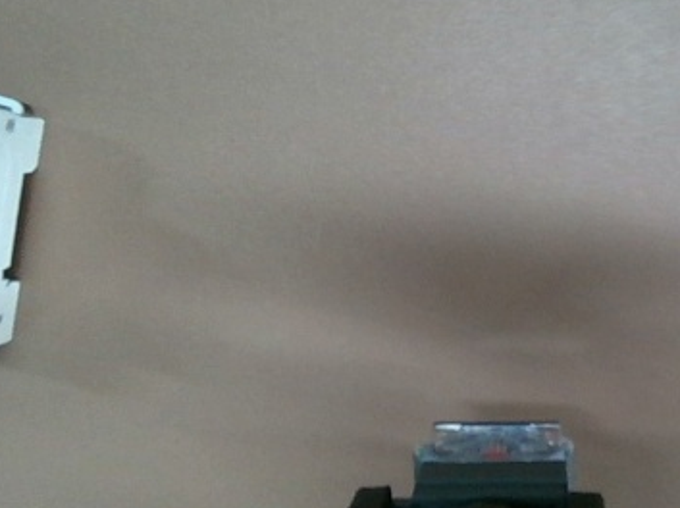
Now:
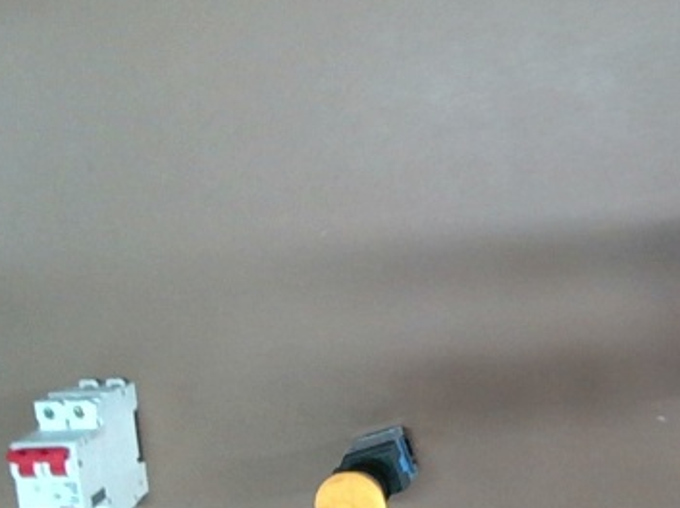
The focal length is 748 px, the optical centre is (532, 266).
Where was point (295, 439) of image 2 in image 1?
[321, 332]
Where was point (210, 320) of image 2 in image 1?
[230, 38]
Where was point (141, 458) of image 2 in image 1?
[14, 273]
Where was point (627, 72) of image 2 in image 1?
out of view
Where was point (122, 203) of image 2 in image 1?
out of view
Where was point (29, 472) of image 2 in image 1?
out of view
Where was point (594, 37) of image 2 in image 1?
out of view
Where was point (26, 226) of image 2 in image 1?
out of view
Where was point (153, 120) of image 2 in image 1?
out of view
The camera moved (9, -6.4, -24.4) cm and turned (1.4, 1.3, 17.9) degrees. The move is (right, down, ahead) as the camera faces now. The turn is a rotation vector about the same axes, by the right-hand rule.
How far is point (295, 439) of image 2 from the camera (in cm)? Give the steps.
In image 1: (321, 332)
Lens distortion: small
With the camera's turn undone = (321, 332) rotated by (-1.4, -1.3, -17.9) degrees = (336, 416)
Disparity in x = 336 − 295 = 41 px
Pixels from centre = 336 − 532 = -196 px
Depth = (focal length × move right − pixels from centre × move ahead) ÷ disparity = (748 × 9 − (-196) × (-24.4)) ÷ 41 = (6732 − 4782.4) ÷ 41 = 1949.6 ÷ 41 = 47.6 cm
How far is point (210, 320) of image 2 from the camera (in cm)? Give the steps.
In image 1: (230, 38)
Lens distortion: small
With the camera's turn undone = (230, 38) rotated by (-1.4, -1.3, -17.9) degrees = (159, 162)
Disparity in y = 162 − 320 = -158 px
Pixels from centre = 162 − 266 = -104 px
Depth = (focal length × move down − pixels from centre × move ahead) ÷ disparity = (748 × (-6.4) − (-104) × (-24.4)) ÷ (-158) = (-4787.2 − 2537.6) ÷ (-158) = -7324.8 ÷ (-158) = 46.4 cm
